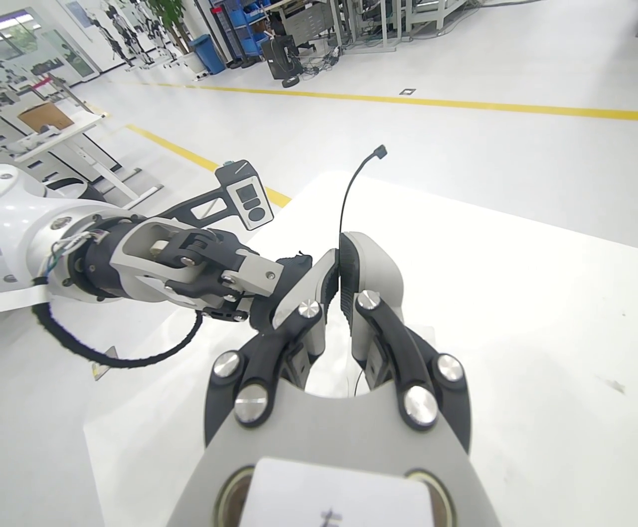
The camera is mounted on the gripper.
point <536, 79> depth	1.76 m
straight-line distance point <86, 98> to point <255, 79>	4.21 m
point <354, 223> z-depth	0.42 m
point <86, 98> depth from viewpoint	4.77 m
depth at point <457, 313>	0.28 m
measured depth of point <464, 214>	0.37 m
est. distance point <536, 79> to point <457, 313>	2.50 m
